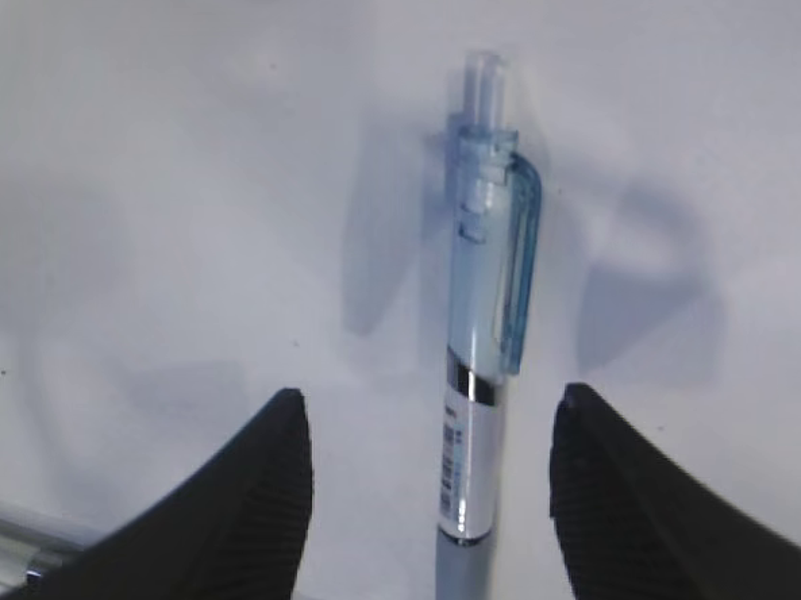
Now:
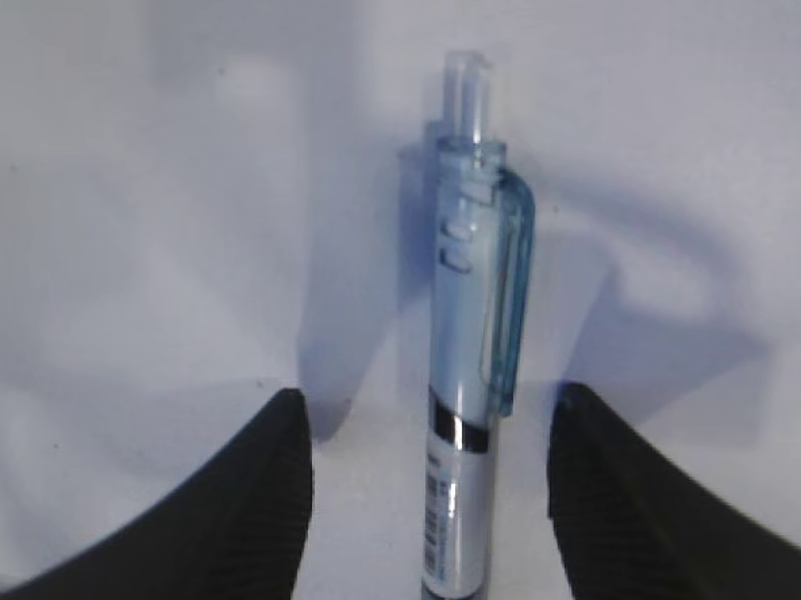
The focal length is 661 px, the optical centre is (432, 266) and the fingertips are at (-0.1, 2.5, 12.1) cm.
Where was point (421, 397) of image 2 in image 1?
[438, 356]
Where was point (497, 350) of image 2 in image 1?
[508, 315]
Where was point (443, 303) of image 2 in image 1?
[461, 270]
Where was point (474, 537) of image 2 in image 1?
[485, 483]
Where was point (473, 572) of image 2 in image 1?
[484, 515]
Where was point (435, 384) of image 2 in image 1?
[452, 342]
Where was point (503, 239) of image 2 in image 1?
[513, 215]
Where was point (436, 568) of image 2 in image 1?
[451, 510]
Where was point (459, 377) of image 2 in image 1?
[474, 336]
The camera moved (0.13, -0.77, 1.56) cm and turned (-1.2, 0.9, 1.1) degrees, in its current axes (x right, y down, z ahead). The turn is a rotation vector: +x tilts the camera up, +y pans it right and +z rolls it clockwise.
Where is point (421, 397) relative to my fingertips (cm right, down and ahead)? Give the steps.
Match in image 1: (438, 356)
Lens distortion: small
Without the rotation = (438, 356) rotated by (1.2, -0.9, -1.1) degrees = (429, 342)
Parallax in y = 342 - 397 = -55 px
Pixels from centre = 342 - 266 = 76 px
Depth = (focal length * move down - pixels from centre * move ahead) / parallax = (661 * (-0.77) - 76 * 1.56) / (-55) = (-508.97 - 118.56) / (-55) = -627.53 / (-55) = 11.4 cm
Right of the camera = (x - centre x) * depth / focal length = (421 - 432) * 11.4 / 661 = -0.2 cm
Down from the camera = (y - centre y) * depth / focal length = (397 - 266) * 11.4 / 661 = 2.3 cm
From the fingertips = (right, down, depth) - fingertips = (-0.2, 2.3, 11.4) - (-0.1, 2.5, 12.1) = (-0.1, -0.2, -0.7) cm
Would the fingertips close on that exact spot? yes
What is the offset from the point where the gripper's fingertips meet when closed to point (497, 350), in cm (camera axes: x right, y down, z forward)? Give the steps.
Match in image 1: (508, 315)
Lens distortion: small
Without the rotation = (508, 315) rotated by (1.2, -0.9, -1.1) degrees = (498, 300)
Parallax in y = 300 - 350 = -50 px
Pixels from centre = 300 - 266 = 34 px
Depth = (focal length * move down - pixels from centre * move ahead) / parallax = (661 * (-0.77) - 34 * 1.56) / (-50) = (-508.97 - 53.04) / (-50) = -562.01 / (-50) = 11.2 cm
Right of the camera = (x - centre x) * depth / focal length = (497 - 432) * 11.2 / 661 = 1.1 cm
Down from the camera = (y - centre y) * depth / focal length = (350 - 266) * 11.2 / 661 = 1.4 cm
From the fingertips = (right, down, depth) - fingertips = (1.1, 1.4, 11.2) - (-0.1, 2.5, 12.1) = (1.2, -1.1, -0.9) cm
Would the fingertips close on that exact spot? maybe
